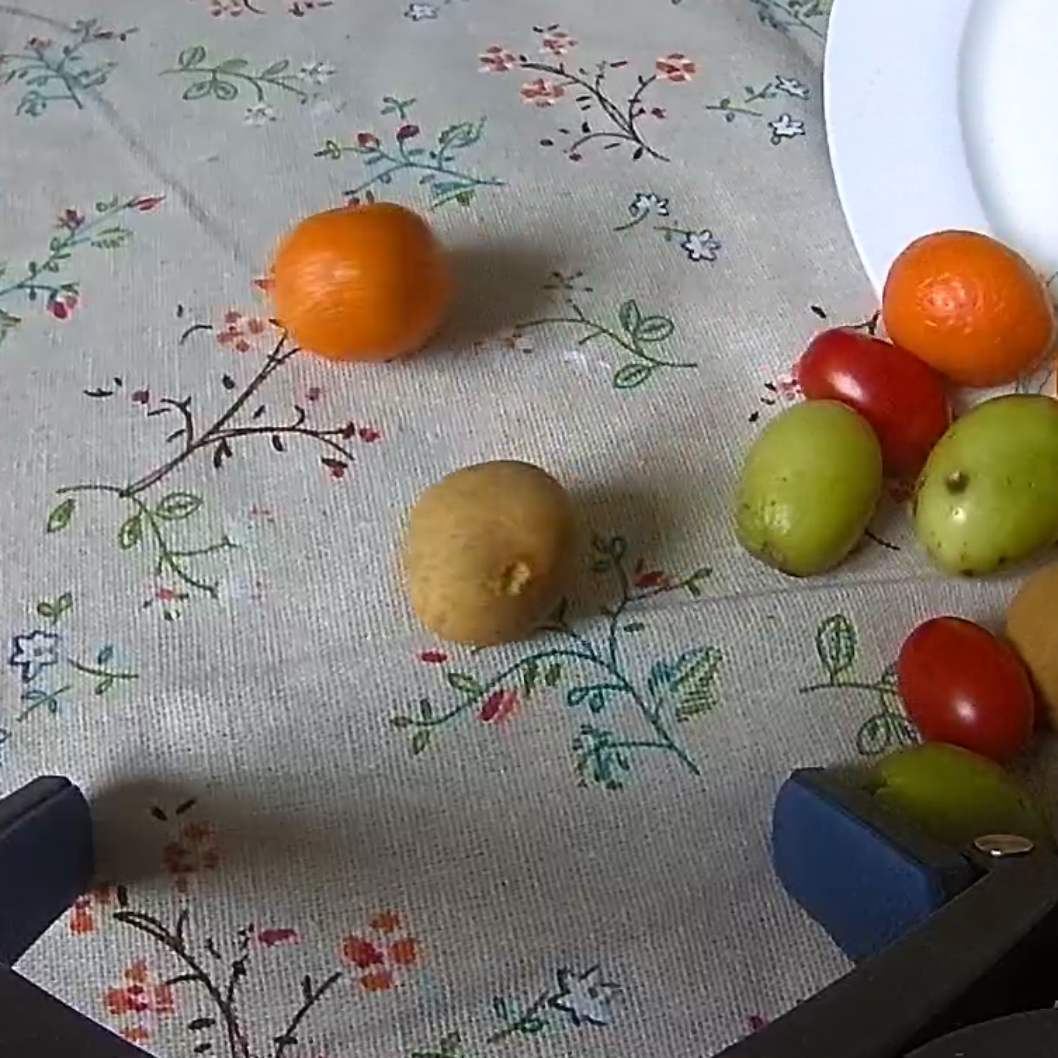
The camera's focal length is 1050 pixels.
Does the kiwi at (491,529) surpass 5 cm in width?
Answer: no
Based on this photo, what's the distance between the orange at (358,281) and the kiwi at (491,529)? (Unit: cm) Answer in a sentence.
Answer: It's about 5.6 cm.
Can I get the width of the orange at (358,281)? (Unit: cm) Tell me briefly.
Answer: Somewhere near 3.3 cm.
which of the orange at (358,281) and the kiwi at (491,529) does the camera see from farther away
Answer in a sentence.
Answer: I'd go with the orange.
